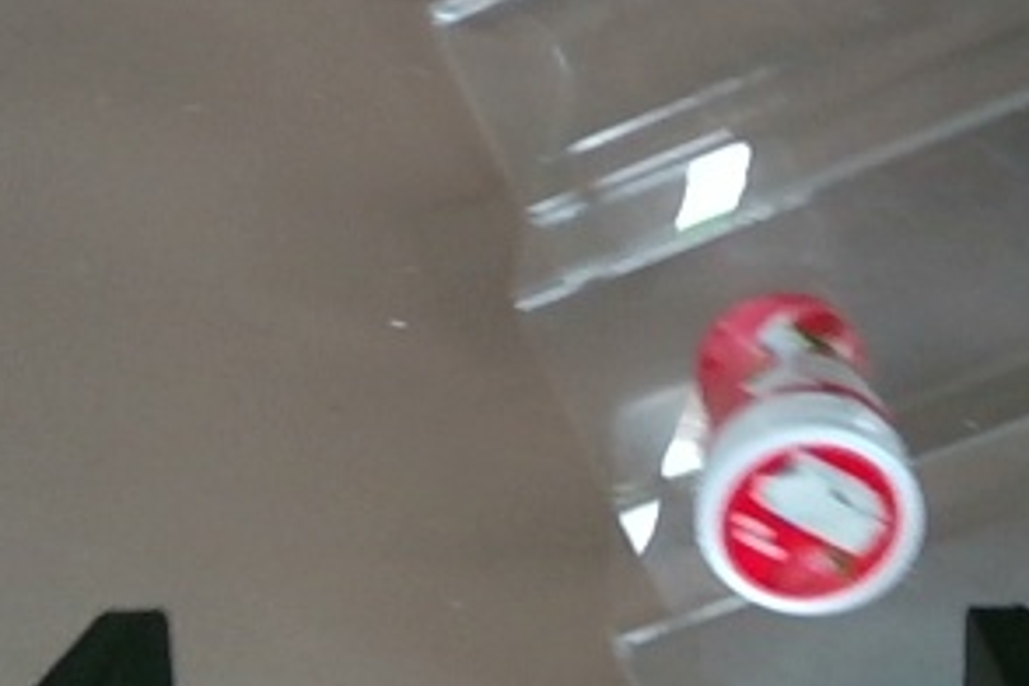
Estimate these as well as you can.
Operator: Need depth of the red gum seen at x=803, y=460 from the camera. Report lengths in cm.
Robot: Maybe 32.4 cm.
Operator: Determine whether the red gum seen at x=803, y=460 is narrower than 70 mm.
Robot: yes
